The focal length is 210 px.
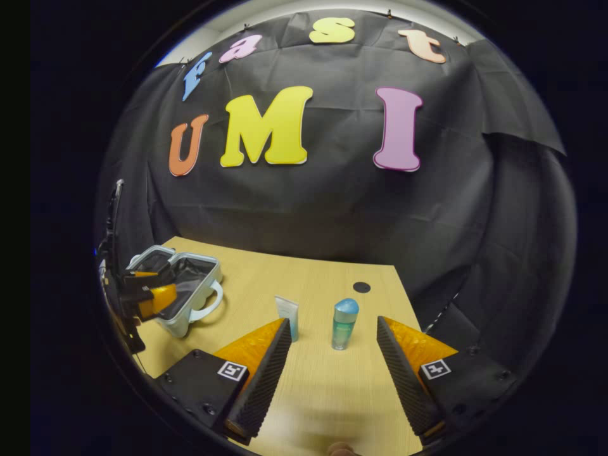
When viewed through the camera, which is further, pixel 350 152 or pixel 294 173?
pixel 294 173

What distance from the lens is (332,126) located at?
0.560 meters

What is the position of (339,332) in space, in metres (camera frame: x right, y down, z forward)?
(0.059, 0.219, 0.318)

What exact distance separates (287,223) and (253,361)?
0.643m

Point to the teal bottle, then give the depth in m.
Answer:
[343,323], 0.306 m

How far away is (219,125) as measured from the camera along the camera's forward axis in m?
0.679

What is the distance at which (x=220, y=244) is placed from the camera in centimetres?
85.9

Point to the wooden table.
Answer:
(315, 392)

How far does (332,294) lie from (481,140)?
851 mm

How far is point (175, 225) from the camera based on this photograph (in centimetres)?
93.0

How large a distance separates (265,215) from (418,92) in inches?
30.02

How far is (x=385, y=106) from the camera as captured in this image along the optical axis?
49.2 centimetres

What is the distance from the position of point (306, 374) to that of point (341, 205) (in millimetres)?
557

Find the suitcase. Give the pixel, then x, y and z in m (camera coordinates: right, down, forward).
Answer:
(182, 325), at (-0.309, 0.258, 0.364)

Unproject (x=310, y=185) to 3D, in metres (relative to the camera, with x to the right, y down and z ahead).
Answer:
(0.017, -0.159, 0.641)

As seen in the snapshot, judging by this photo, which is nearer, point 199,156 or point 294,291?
point 294,291

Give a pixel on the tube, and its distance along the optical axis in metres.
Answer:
(287, 311), 0.339 metres

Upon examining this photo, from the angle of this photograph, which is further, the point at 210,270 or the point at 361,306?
the point at 210,270

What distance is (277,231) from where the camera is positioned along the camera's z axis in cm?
74.2

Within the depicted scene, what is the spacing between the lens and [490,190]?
51.4cm

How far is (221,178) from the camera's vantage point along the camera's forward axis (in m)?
0.741
